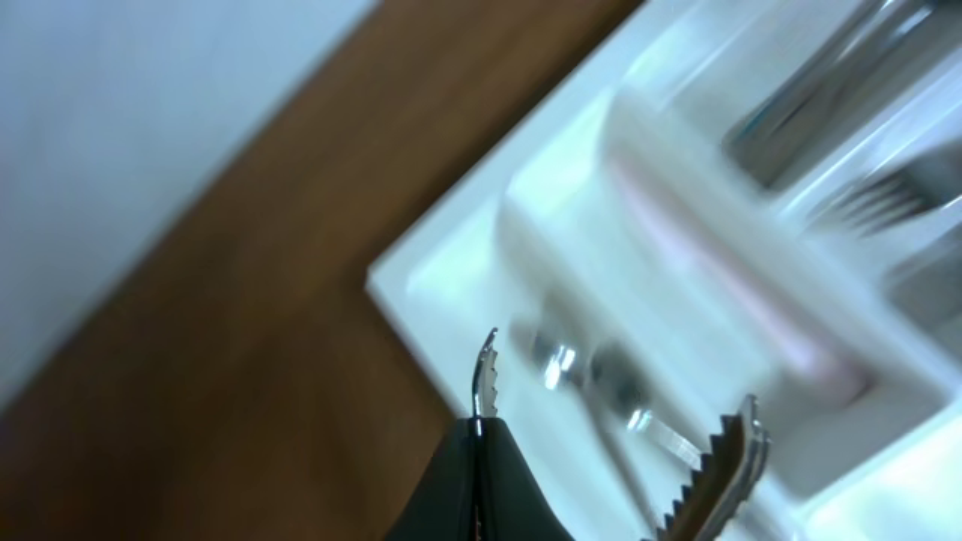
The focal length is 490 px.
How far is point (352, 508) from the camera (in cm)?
33.2
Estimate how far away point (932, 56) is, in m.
0.21
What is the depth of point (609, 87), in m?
0.25
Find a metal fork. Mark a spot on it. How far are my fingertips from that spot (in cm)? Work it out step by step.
Where the fingertips would meet: pixel (477, 444), depth ≈ 9.5 cm
Metal fork: pixel (899, 194), depth ≈ 23.8 cm
Forward = object depth - fingertip depth = 23.8 - 9.5 = 14.3 cm
Right of the fingertips ≈ 20.7 cm
Down from the fingertips ≈ -7.2 cm
Total distance = √(forward² + right² + down²) = √(14.3² + 20.7² + (-7.2)²) = 26.2 cm
